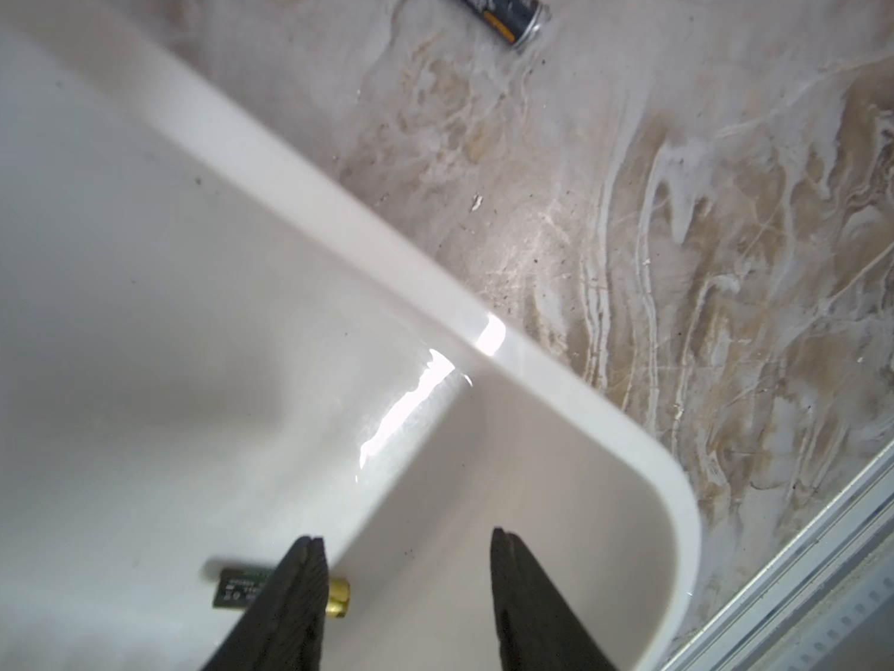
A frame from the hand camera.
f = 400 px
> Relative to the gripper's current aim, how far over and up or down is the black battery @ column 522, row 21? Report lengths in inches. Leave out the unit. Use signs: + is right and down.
[+1.0, -4.2]
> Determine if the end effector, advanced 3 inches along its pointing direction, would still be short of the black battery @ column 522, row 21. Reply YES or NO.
NO
